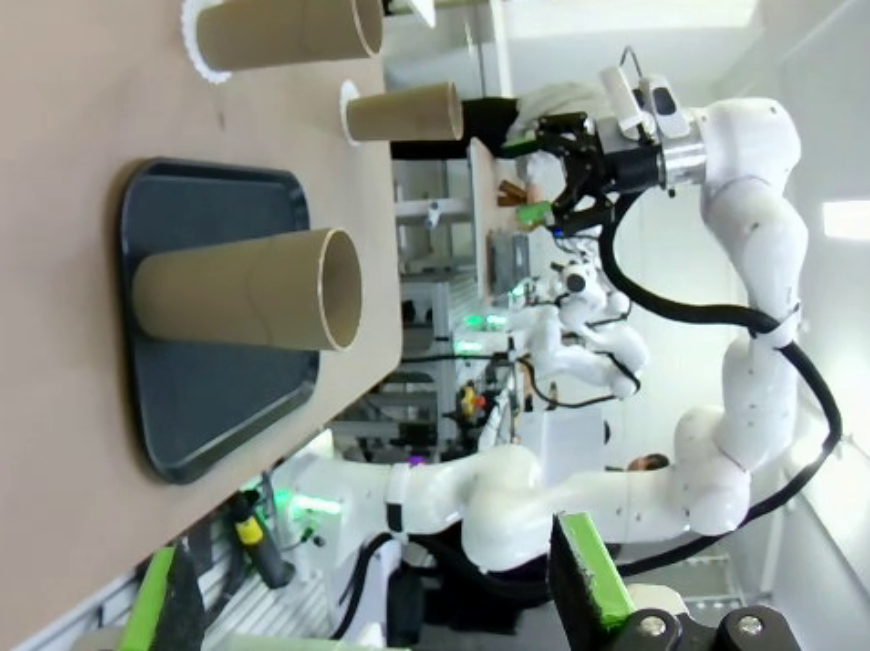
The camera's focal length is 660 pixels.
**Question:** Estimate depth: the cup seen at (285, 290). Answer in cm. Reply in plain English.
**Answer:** In this image, the depth of the cup seen at (285, 290) is roughly 42.2 cm.

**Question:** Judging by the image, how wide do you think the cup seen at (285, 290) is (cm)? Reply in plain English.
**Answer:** The cup seen at (285, 290) is roughly 7.1 cm across.

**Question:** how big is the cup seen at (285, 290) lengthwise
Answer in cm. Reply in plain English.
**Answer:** Lengthwise, the cup seen at (285, 290) comes in at around 17.2 cm.

